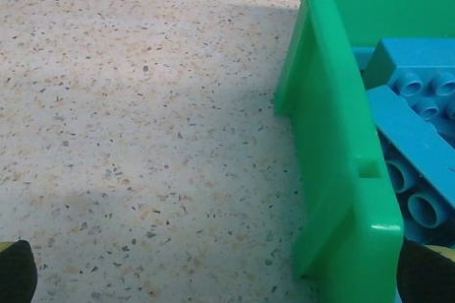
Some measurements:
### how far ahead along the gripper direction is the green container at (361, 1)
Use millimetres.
The green container at (361, 1) is 129 mm ahead.

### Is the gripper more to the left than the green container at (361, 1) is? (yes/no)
Yes.

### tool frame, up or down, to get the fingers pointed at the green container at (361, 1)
It's up.

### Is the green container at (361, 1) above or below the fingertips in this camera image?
In the camera image, the green container at (361, 1) is above the fingertips.

